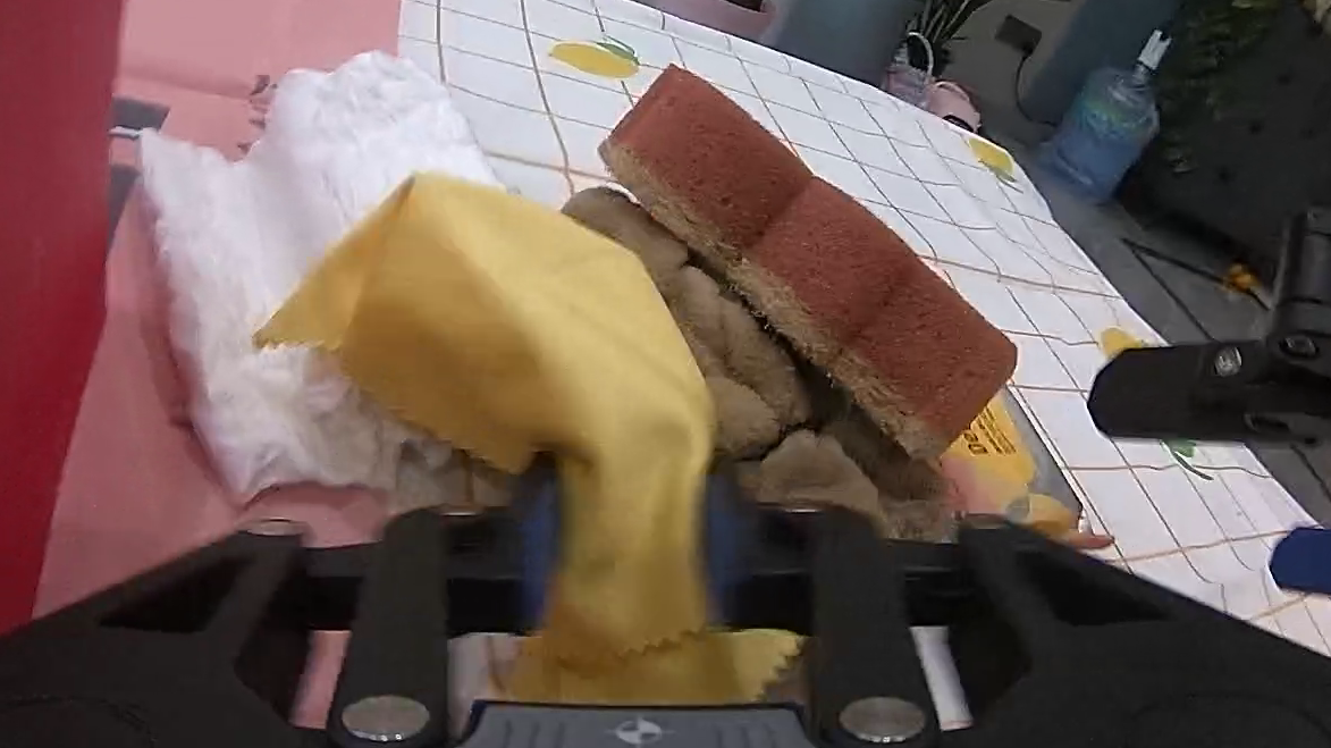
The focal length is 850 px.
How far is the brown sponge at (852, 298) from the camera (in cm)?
20.8
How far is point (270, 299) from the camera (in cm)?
18.5
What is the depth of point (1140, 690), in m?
0.06
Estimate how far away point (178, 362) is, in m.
0.17
